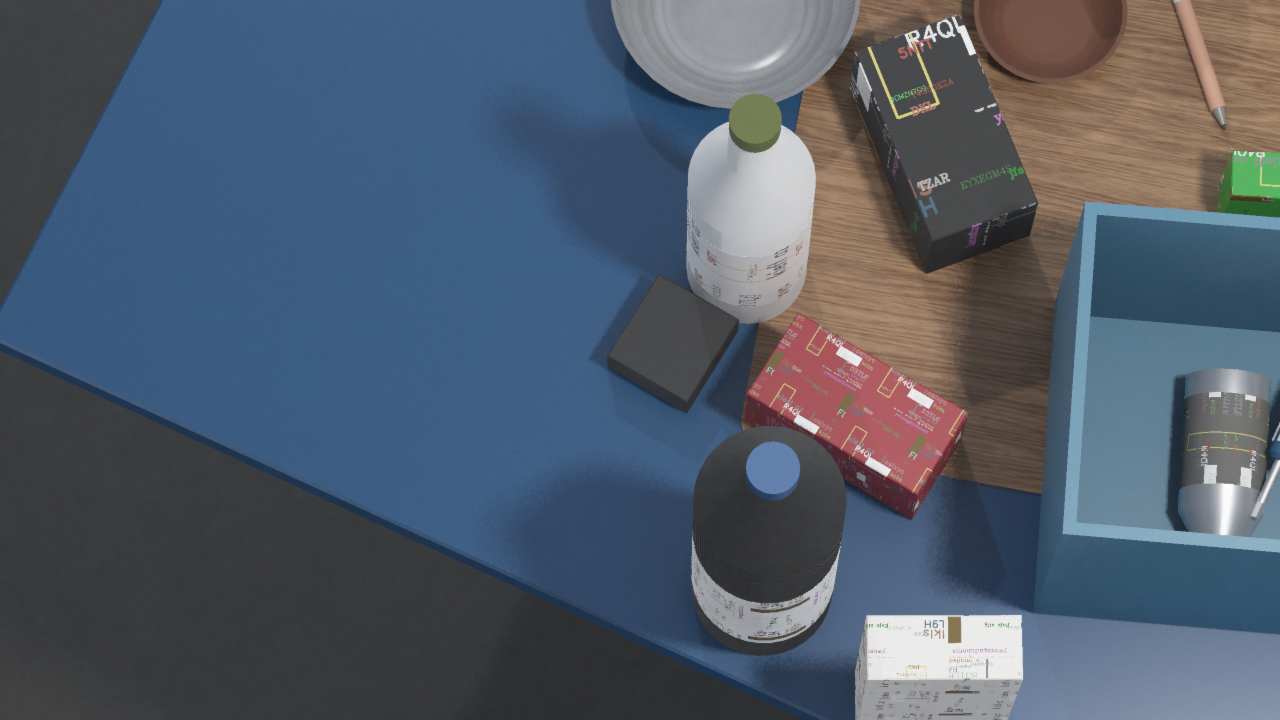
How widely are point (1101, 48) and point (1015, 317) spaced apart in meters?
0.18

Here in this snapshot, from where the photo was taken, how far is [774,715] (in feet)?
11.77

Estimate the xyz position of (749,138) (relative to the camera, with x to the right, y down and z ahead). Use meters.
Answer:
(0.062, -0.126, 2.642)

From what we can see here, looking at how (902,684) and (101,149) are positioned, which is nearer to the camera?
(902,684)

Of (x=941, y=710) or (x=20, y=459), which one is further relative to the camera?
(x=20, y=459)

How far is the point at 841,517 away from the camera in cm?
265.3

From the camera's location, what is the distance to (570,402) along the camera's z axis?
114.77 inches

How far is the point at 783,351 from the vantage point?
9.352 ft

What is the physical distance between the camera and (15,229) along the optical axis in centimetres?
369.3

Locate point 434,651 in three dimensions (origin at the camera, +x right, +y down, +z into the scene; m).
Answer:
(-0.159, 0.226, 3.602)

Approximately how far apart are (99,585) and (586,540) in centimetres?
82.5

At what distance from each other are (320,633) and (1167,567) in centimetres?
104.8

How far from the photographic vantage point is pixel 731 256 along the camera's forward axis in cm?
278.6

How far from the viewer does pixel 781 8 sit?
297.6cm

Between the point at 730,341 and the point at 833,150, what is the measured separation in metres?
0.14

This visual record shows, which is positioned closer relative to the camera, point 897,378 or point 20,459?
point 897,378

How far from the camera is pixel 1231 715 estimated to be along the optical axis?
2861 millimetres
